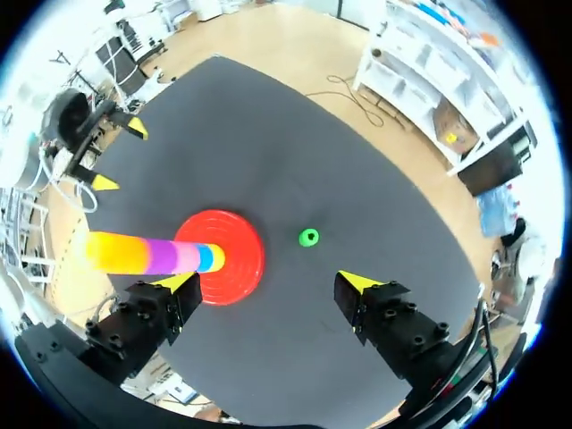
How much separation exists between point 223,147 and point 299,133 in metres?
0.161

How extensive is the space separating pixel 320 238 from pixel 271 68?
5.617 ft

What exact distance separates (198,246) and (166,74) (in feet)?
7.686

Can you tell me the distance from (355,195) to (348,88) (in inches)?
56.73

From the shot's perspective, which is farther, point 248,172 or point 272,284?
point 248,172

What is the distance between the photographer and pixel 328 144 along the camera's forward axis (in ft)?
1.180

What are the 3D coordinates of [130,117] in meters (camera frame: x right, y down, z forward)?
(-0.226, -0.144, 0.206)

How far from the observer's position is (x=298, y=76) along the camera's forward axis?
133.2 cm

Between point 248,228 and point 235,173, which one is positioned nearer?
point 248,228

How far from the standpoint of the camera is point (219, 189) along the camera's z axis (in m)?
0.352

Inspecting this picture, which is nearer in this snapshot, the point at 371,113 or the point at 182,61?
the point at 371,113

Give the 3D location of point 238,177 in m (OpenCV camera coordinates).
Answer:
(-0.070, -0.060, 0.355)

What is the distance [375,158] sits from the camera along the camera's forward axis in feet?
1.134

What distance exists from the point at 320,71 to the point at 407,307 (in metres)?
1.843

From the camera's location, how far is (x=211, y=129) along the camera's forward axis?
0.388 meters

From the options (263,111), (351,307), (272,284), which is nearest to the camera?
(351,307)

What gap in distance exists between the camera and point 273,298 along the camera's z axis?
0.298 metres

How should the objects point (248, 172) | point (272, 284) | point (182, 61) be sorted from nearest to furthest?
point (272, 284)
point (248, 172)
point (182, 61)

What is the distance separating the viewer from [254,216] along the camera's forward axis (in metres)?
0.335

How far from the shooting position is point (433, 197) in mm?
1021

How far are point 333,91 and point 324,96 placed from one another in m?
0.106

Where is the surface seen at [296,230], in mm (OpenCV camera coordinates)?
(37, 37, 324)

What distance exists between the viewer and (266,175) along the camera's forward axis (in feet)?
1.155
